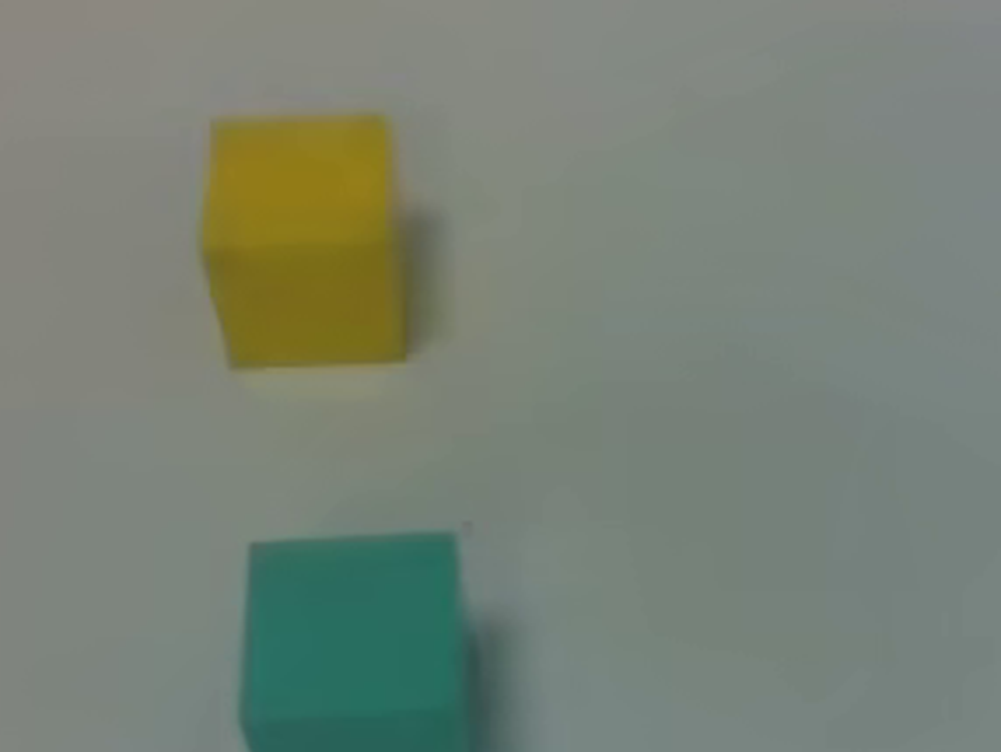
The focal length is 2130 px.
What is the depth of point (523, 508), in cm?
45.4
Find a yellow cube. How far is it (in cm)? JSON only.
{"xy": [306, 239], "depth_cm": 44.8}
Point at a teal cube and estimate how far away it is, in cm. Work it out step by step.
Pixel: (358, 673)
Endpoints: (244, 686), (475, 672)
Apparent size = √((475 - 244)² + (686 - 672)²) = 231 px
Real size ≈ 4.0 cm
Depth = focal length · real size / apparent size = 2130 · 4.0 / 231 = 36.9 cm
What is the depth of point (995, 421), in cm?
46.8
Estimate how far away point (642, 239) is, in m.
0.51
